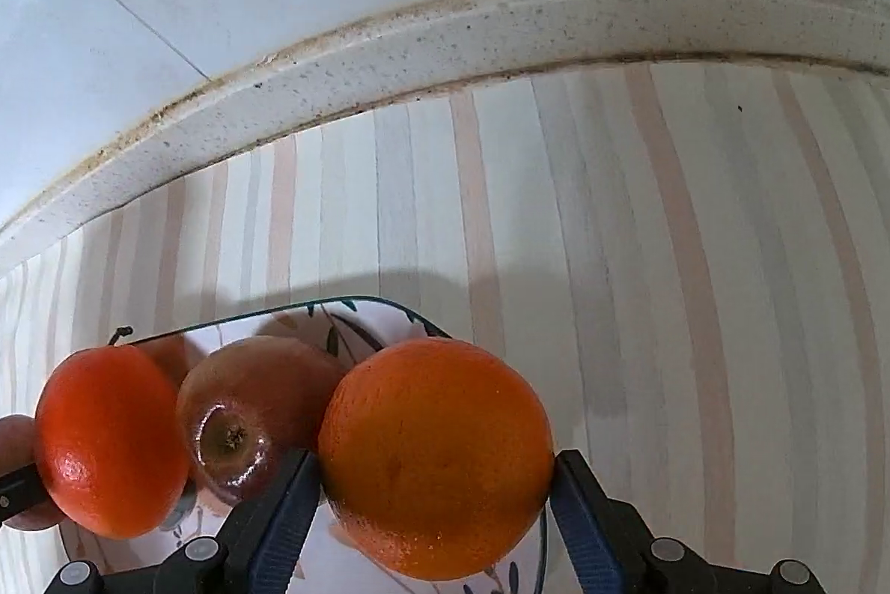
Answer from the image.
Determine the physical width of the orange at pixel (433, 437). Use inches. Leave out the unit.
2.2
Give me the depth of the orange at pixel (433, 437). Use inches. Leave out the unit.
3.7
